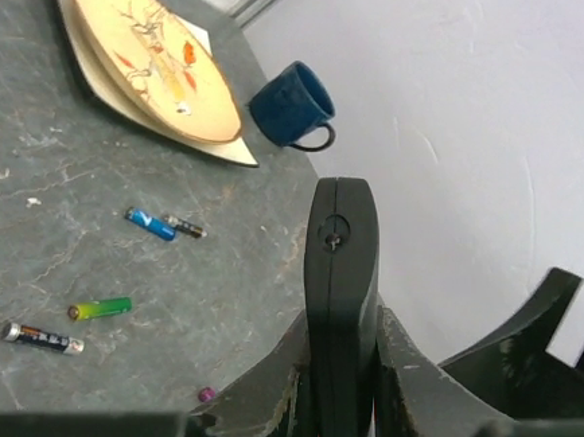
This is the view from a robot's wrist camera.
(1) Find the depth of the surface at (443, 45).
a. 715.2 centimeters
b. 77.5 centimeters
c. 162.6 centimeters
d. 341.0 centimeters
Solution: b.
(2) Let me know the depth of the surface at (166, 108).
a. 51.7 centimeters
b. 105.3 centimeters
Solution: a.
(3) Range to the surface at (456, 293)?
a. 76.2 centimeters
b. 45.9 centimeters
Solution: a.
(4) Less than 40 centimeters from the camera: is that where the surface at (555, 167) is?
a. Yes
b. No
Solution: b.
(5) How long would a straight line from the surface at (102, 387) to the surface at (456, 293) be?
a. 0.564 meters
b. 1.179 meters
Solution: a.
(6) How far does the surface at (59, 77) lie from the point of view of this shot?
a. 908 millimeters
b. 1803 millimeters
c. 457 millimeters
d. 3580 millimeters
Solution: c.
